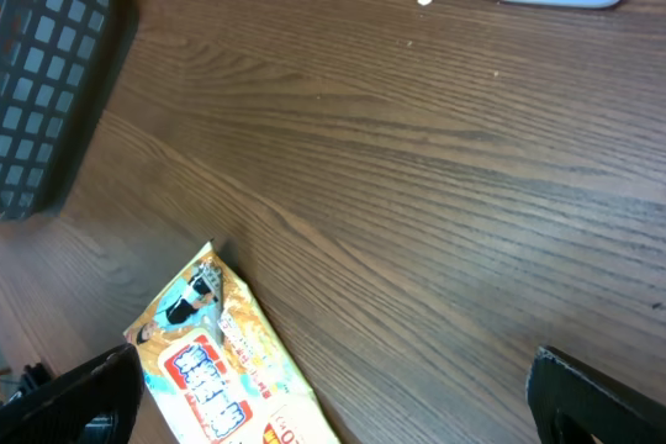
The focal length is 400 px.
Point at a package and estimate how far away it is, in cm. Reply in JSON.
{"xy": [231, 390], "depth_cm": 33.5}
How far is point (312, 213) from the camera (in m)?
0.348
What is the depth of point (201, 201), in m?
0.423
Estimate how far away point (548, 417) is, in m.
0.087
